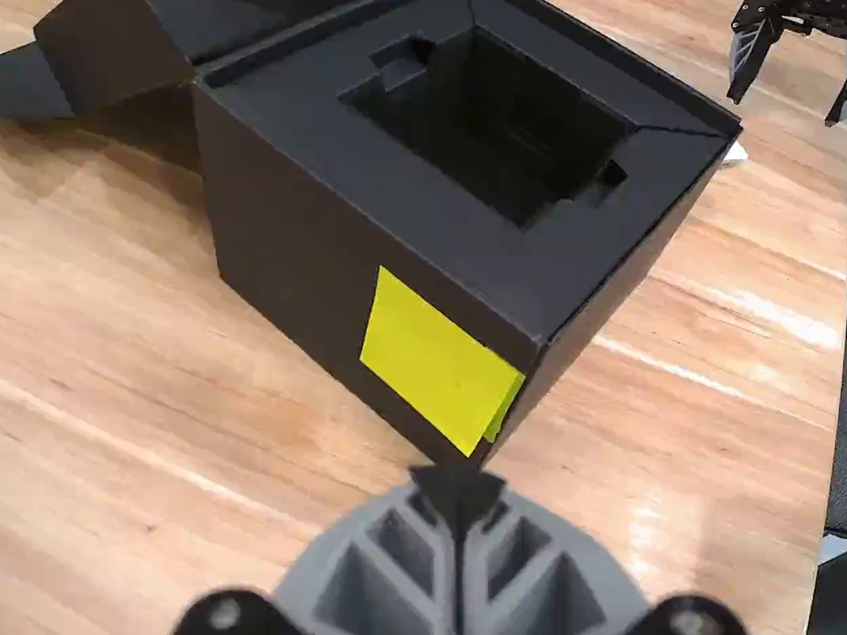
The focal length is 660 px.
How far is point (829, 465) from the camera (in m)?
0.434
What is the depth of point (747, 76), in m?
0.521
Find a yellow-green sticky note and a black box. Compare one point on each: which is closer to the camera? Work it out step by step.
Yellow-green sticky note: at (439, 369), depth ≈ 31.6 cm
Black box: at (517, 168), depth ≈ 44.2 cm
Comparison: 31.6 < 44.2
Closer: yellow-green sticky note
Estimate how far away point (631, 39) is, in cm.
72.0
